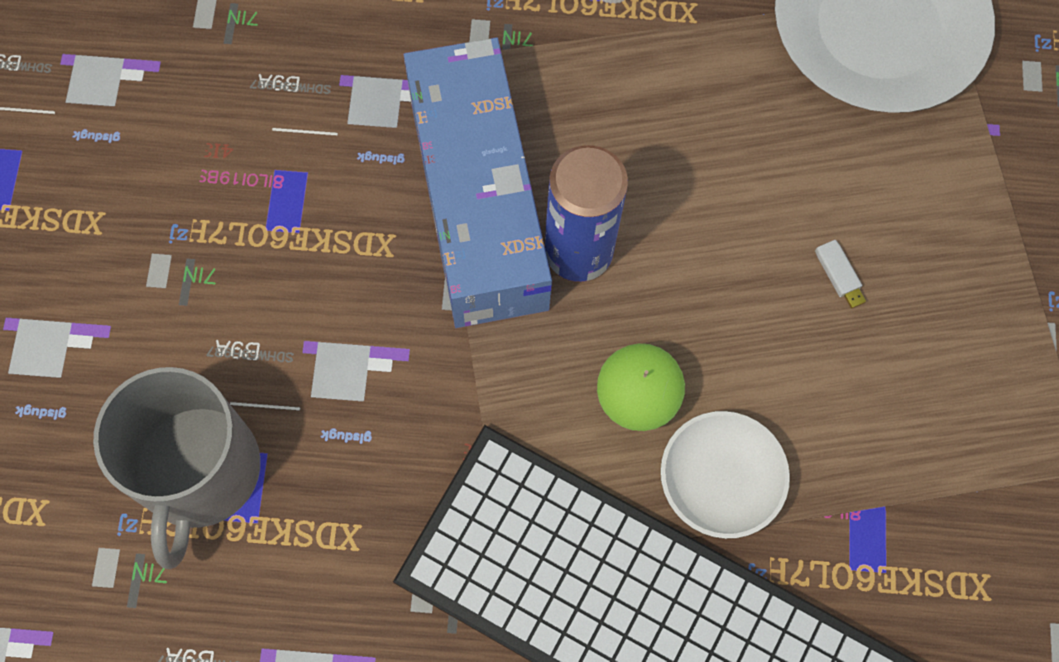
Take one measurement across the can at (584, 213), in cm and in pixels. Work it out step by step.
True size ~ 5.1 cm
Opposite edges: (548, 206), (620, 220)
Apparent size = sqrt((620 - 548)**2 + (220 - 206)**2) = 73 px
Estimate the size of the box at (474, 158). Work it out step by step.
True size ~ 21.0 cm
Opposite edges: (452, 45), (506, 318)
Apparent size = sqrt((506 - 452)**2 + (318 - 45)**2) = 278 px
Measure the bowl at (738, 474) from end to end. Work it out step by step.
True size ~ 9.1 cm
Opposite edges: (661, 474), (788, 474)
Apparent size = 788 - 661 = 127 px
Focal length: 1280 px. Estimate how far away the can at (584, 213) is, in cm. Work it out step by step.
Distance = focal length * true size / apparent size = 1280 * 5.1 / 73 = 89.4 cm
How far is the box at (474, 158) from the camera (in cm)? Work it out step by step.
Distance = focal length * true size / apparent size = 1280 * 21.0 / 278 = 96.7 cm
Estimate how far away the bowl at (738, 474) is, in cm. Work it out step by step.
Distance = focal length * true size / apparent size = 1280 * 9.1 / 127 = 91.7 cm
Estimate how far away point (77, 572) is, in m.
0.914
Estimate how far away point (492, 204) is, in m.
0.932
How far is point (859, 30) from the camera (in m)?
1.055
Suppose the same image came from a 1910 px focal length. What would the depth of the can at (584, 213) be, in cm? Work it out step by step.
Distance = focal length * true size / apparent size = 1910 * 5.1 / 73 = 133.4 cm
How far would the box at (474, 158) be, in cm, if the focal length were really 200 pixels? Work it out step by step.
Distance = focal length * true size / apparent size = 200 * 21.0 / 278 = 15.1 cm
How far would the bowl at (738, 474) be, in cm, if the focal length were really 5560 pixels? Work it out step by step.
Distance = focal length * true size / apparent size = 5560 * 9.1 / 127 = 398.4 cm
